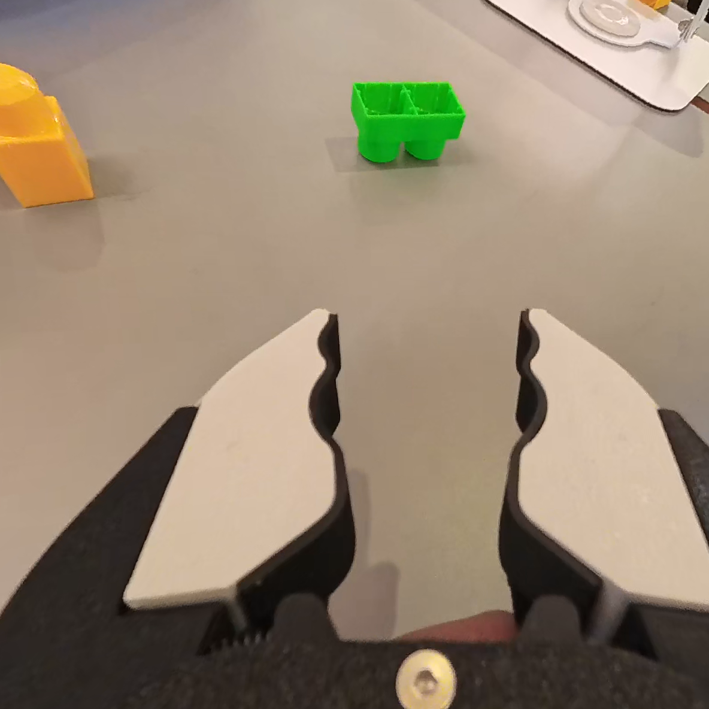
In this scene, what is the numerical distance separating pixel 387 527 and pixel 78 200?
0.231m

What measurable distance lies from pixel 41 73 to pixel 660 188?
0.419 meters

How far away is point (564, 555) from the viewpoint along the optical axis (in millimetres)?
62

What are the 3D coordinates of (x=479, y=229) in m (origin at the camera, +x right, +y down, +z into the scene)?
(0.082, -0.079, 0.295)

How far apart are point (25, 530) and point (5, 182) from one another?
164 millimetres

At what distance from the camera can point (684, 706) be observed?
0.141 feet

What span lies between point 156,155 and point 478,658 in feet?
1.036

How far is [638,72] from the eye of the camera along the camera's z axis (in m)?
0.398

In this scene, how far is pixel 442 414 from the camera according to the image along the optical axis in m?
0.233

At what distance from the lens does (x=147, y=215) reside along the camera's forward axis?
0.279 meters

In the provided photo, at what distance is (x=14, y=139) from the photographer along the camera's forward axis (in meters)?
0.243

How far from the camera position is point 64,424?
0.222 m

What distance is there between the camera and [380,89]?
0.966 ft

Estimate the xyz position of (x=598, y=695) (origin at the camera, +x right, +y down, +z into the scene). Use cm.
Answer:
(2.5, 3.4, 4.5)

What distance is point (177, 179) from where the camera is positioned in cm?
29.3

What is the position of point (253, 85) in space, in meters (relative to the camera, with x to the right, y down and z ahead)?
(-0.063, -0.182, 0.341)
